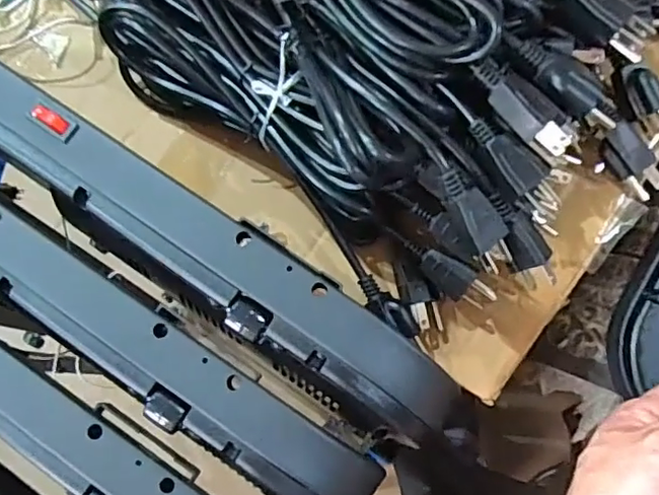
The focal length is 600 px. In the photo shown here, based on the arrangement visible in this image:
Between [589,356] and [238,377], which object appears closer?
[238,377]

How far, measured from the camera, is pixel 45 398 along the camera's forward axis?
0.320 m

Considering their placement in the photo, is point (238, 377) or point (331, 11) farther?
point (331, 11)

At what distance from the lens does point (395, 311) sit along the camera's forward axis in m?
0.401

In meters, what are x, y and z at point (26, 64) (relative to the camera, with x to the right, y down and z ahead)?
(-0.234, -0.140, 0.462)

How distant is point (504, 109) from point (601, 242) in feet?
0.429

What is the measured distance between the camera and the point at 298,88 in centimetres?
38.9

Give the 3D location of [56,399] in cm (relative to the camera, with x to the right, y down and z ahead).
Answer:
(-15.3, 8.5, 32.0)

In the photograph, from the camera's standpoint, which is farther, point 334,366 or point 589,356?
point 589,356

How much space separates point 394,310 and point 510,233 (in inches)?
3.52

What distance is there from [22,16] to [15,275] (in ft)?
0.811

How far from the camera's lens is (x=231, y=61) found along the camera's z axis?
1.291 feet

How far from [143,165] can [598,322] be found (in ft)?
1.192

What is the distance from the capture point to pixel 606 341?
47.6cm

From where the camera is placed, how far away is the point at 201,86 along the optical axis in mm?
420

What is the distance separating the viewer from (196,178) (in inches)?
17.72

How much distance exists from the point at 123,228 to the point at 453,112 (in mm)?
204

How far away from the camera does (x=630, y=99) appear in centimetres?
40.6

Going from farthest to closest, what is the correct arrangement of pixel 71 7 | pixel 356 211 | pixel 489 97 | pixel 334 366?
1. pixel 71 7
2. pixel 356 211
3. pixel 489 97
4. pixel 334 366

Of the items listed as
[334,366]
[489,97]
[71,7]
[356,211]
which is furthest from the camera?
[71,7]

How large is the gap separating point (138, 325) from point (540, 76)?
26.9 cm

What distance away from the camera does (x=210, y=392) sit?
0.317 meters

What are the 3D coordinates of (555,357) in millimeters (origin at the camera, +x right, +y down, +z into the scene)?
(183, 91, 498)
